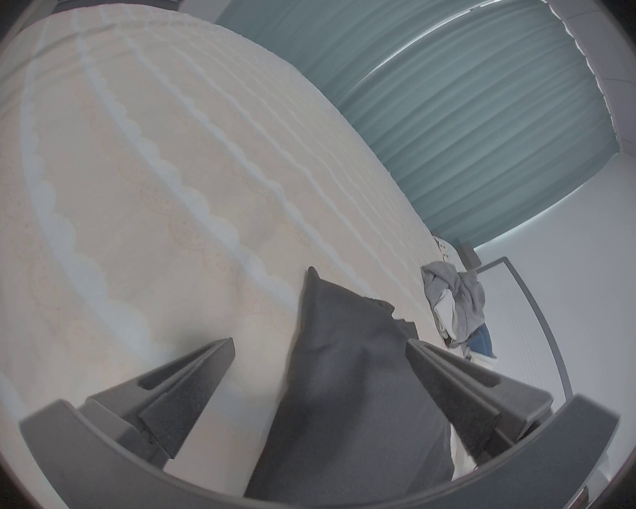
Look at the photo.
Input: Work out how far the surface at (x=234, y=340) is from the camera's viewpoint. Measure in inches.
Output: The camera is 3.5 inches from the surface at (x=234, y=340).
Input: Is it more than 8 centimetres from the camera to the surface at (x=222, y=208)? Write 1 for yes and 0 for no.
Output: 1
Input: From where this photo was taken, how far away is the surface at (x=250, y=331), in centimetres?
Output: Roughly 9.9 centimetres from the viewpoint.
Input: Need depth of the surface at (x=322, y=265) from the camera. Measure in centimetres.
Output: The camera is 17.2 centimetres from the surface at (x=322, y=265).
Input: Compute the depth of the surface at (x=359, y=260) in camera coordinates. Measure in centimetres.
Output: Somewhere near 23.0 centimetres.
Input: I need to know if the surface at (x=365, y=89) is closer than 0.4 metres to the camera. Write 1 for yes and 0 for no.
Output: 0
